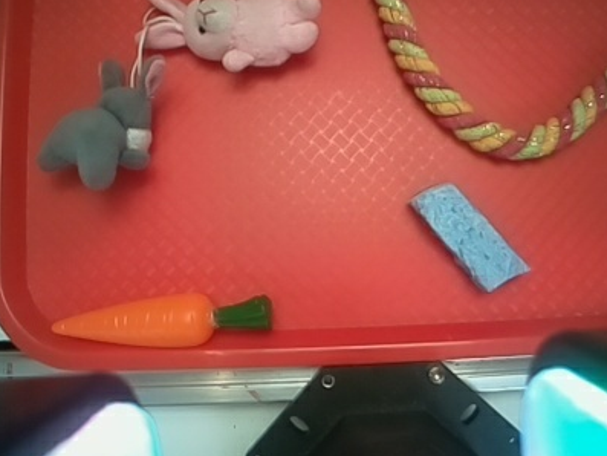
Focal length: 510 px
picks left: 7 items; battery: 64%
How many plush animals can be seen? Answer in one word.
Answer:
Two
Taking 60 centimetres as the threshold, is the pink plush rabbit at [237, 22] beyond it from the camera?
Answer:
No
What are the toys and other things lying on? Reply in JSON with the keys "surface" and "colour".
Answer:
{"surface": "tray", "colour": "red"}
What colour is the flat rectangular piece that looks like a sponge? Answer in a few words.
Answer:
Light blue
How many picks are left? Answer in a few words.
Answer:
7 items
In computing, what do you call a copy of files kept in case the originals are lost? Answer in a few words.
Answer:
A backup
